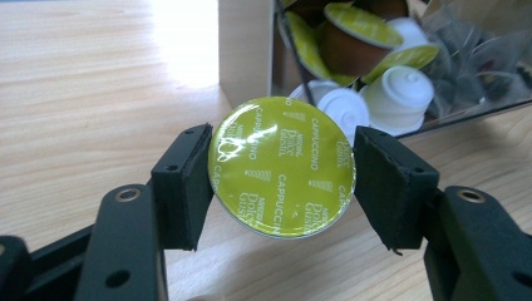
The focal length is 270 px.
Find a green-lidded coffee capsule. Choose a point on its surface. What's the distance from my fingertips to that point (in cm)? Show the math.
Where the fingertips would meet: at (290, 155), depth ≈ 11.2 cm
Green-lidded coffee capsule: at (281, 159), depth ≈ 9.4 cm
Ahead = object depth − fingertip depth = 9.4 − 11.2 = -1.8 cm
Right of the fingertips ≈ -0.5 cm
Down from the fingertips ≈ 0.1 cm
Total distance = √(ahead² + right² + down²) = √((-1.8)² + (-0.5)² + 0.1²) = 1.9 cm
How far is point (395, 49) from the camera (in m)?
0.18
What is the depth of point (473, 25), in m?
0.24
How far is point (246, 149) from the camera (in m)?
0.09
